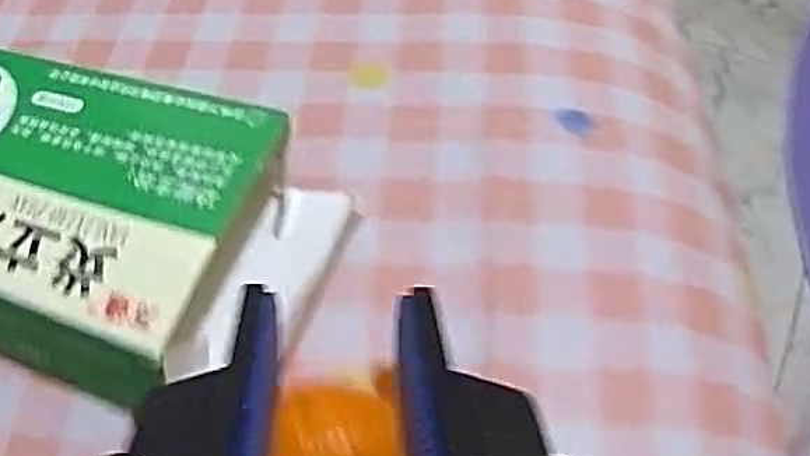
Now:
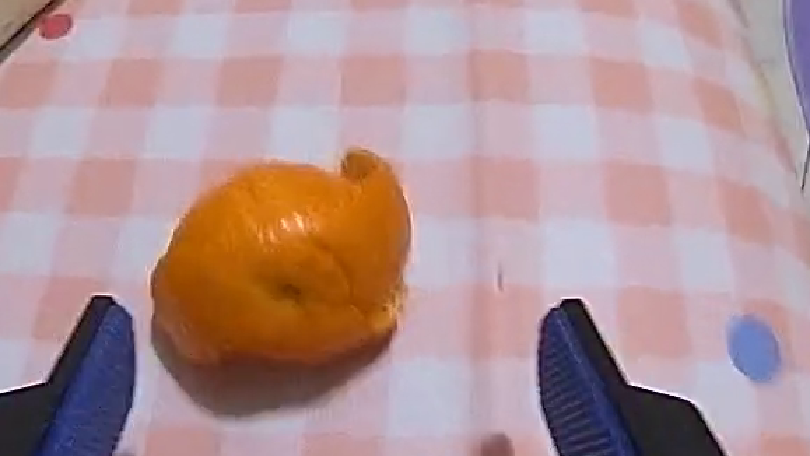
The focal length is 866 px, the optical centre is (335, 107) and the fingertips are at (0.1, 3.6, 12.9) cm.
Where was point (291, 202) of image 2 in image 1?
[335, 415]
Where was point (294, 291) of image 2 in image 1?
out of view
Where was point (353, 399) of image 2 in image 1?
out of view
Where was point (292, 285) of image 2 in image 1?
out of view
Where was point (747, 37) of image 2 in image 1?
[734, 225]
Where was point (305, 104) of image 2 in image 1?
[341, 312]
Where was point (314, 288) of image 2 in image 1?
out of view
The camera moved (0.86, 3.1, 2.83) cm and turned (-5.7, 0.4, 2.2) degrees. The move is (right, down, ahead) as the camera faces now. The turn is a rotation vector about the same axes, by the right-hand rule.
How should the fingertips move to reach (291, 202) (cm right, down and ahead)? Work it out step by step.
Match in image 1: (335, 415)
Lens distortion: too large to triangulate
Depth ≈ 14.0 cm
Right of the camera = (x - centre x) · depth / focal length = (291 - 335) · 14.0 / 866 = -0.7 cm
Down from the camera = (y - centre y) · depth / focal length = (202 - 107) · 14.0 / 866 = 1.5 cm
From the fingertips = (right, down, depth) - fingertips = (-0.7, 1.5, 14.0) - (0.1, 3.6, 12.9) = (-0.8, -2.1, 1.1) cm
Between the fingers? no
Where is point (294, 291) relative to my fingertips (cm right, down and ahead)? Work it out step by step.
Match in image 1: out of view, so can't triangulate
Depth ≈ 13.7 cm
Right of the camera = (x - centre x) · depth / focal length = (294 - 335) · 13.7 / 866 = -0.6 cm
Down from the camera = (y - centre y) · depth / focal length = (291 - 107) · 13.7 / 866 = 2.9 cm
From the fingertips = (right, down, depth) - fingertips = (-0.6, 2.9, 13.7) - (0.1, 3.6, 12.9) = (-0.7, -0.7, 0.8) cm
Between the fingers? maybe
